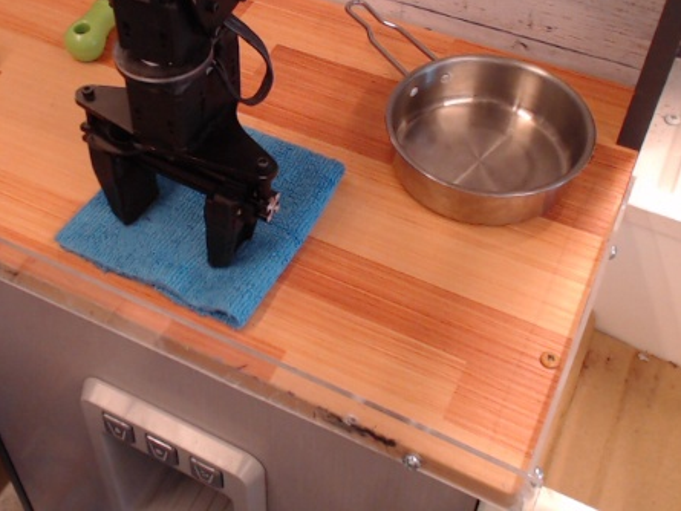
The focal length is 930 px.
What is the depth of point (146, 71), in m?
0.361
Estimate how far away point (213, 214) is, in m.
0.401
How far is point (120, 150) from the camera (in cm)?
42.3
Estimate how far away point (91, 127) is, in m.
0.430
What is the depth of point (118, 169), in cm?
42.7
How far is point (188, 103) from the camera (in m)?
0.376
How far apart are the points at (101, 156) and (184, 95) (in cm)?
6.9
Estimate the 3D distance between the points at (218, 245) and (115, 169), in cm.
5.9
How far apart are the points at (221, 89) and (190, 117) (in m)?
0.023
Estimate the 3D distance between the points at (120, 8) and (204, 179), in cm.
9.1
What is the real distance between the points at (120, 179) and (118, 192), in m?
0.007
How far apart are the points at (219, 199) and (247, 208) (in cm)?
1.5
